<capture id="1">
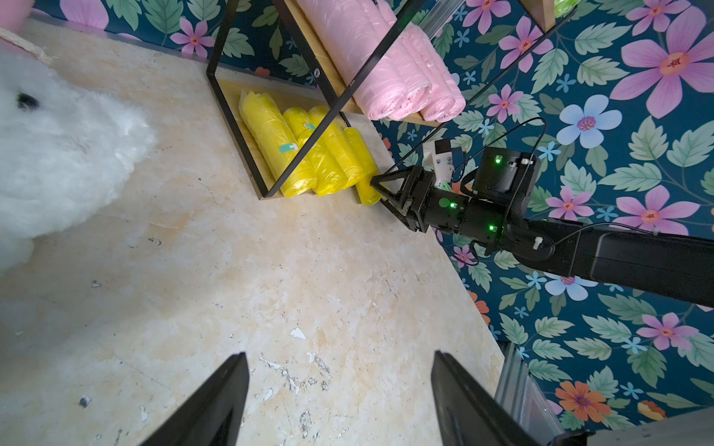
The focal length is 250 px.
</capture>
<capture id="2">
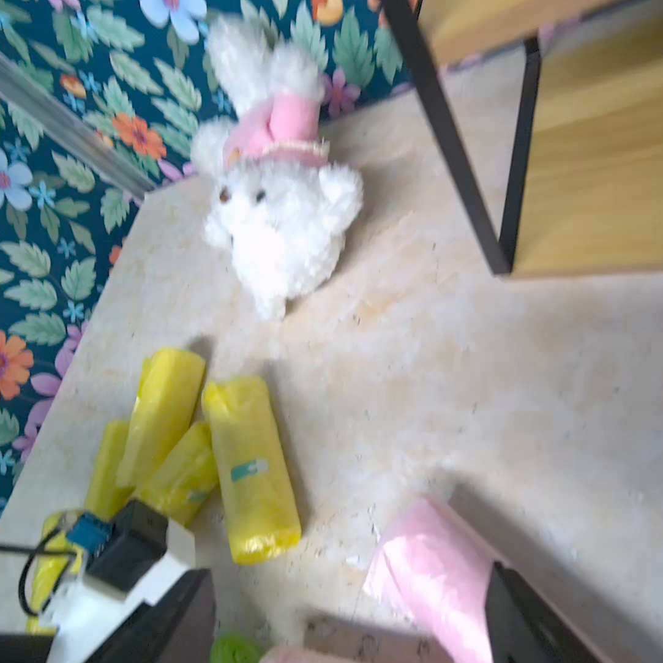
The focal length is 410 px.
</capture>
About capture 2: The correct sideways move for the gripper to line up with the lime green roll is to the left.
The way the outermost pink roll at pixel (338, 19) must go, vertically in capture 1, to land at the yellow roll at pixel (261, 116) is down.
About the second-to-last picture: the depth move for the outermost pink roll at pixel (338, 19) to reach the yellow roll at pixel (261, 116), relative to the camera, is farther
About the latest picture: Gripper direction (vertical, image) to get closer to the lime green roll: down.
